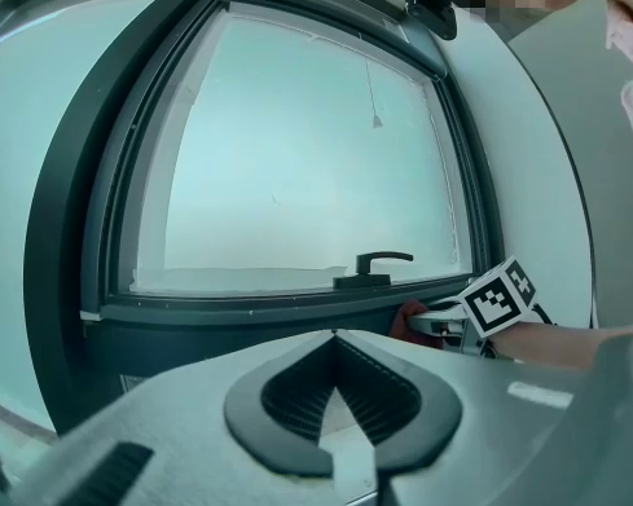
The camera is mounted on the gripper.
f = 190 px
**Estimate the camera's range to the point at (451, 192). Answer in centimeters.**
52.6

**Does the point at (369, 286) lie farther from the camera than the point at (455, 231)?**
no

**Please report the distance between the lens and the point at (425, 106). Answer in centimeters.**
54.5

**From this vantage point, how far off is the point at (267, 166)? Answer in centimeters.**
33.4

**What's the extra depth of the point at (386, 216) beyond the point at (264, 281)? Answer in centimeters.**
10.2

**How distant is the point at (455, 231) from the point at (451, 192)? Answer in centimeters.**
12.8

